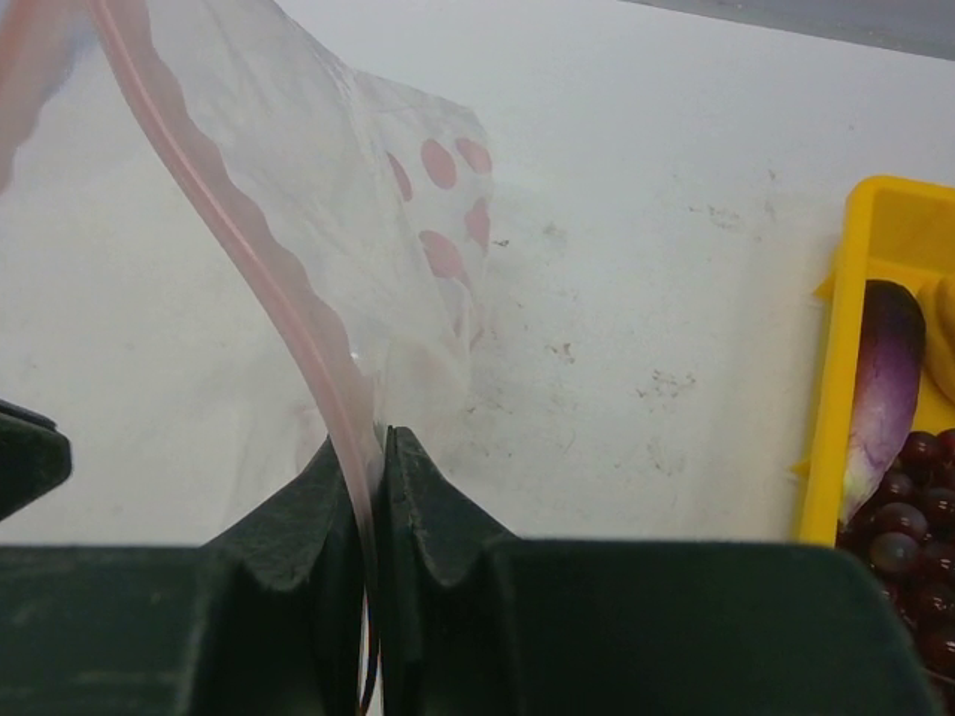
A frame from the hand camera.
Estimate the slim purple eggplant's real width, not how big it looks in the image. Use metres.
0.032 m
